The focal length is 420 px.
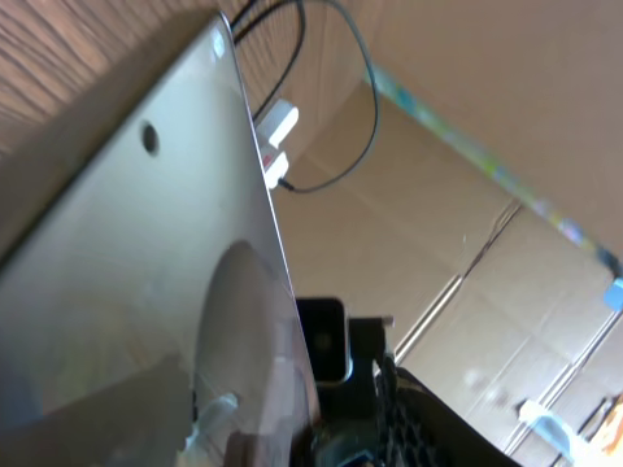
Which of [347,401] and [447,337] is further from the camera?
[447,337]

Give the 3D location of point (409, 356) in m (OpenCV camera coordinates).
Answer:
(0.214, 0.269, 0.934)

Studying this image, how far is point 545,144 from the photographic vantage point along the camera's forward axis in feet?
2.38

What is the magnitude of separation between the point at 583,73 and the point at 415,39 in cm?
26.6

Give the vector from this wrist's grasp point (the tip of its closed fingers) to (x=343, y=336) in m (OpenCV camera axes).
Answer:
(0.020, 0.016, 0.112)

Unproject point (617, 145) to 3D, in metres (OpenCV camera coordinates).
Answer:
(0.441, -0.127, 0.624)

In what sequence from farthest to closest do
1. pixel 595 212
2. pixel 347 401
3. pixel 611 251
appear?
pixel 611 251
pixel 595 212
pixel 347 401

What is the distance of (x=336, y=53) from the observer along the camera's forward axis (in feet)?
2.02

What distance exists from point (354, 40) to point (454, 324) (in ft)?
2.05

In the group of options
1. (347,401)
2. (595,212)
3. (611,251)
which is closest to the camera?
(347,401)

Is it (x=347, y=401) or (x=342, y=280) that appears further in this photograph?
(x=342, y=280)

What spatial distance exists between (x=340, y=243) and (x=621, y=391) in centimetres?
67.7

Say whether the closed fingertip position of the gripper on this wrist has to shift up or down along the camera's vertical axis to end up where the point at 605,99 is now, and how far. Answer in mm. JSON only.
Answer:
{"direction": "up", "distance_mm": 211}

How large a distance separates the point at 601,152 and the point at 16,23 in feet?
2.46

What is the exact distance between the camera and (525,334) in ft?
3.06

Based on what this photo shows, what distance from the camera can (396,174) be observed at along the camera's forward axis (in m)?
0.95

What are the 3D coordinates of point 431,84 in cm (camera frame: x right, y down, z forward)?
(22.5, -28.0, 80.2)

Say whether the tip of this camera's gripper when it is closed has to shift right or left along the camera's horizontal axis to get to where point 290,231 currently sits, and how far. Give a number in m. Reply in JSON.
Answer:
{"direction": "left", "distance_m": 0.044}

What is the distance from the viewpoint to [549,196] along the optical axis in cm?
85.9

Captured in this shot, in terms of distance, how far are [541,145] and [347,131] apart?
0.39m

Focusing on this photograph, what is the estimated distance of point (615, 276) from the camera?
933 mm

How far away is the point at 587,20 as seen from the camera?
48.9 cm

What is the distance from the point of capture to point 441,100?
823 millimetres

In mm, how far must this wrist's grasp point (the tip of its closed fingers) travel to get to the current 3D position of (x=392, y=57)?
819

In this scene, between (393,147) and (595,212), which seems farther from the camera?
(393,147)

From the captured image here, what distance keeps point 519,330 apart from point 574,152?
1.365 ft

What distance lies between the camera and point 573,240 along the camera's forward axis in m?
0.94
